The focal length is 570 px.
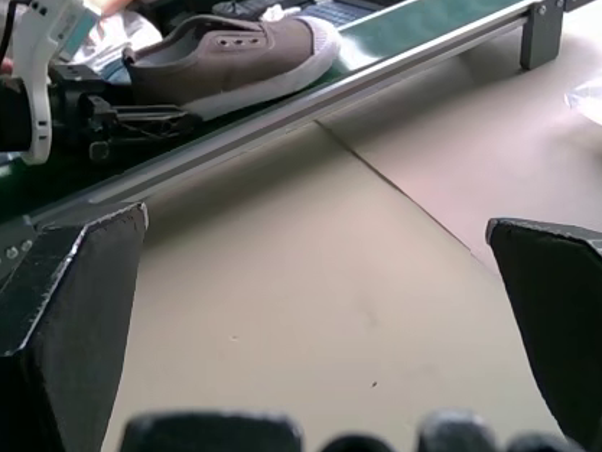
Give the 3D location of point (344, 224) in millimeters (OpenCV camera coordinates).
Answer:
(31, -2, 411)

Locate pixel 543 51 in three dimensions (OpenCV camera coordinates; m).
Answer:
(0.221, -0.159, 0.518)

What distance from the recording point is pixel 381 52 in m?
0.452

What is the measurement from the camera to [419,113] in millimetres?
503

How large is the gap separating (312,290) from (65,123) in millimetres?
190

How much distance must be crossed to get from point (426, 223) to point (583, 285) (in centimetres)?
32.6

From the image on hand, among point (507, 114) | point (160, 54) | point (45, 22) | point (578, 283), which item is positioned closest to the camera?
point (578, 283)

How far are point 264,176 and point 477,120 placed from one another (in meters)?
0.186

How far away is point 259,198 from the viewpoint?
1.469ft

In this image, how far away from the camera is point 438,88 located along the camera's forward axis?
53.0cm

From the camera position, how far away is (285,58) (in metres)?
0.406

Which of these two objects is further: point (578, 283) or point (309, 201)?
point (309, 201)

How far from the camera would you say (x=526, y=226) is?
0.096 metres

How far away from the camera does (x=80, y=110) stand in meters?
0.355

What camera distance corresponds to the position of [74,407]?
0.068m

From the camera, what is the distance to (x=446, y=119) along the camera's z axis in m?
0.492

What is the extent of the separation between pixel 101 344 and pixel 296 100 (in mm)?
358

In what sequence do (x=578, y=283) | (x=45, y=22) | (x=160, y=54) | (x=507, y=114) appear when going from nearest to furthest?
(x=578, y=283) < (x=45, y=22) < (x=160, y=54) < (x=507, y=114)

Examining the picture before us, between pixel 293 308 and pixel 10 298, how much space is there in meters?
0.300

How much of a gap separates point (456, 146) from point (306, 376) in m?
0.237

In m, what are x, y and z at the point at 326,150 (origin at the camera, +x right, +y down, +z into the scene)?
(0.022, -0.064, 0.481)

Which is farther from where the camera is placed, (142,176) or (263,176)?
(263,176)
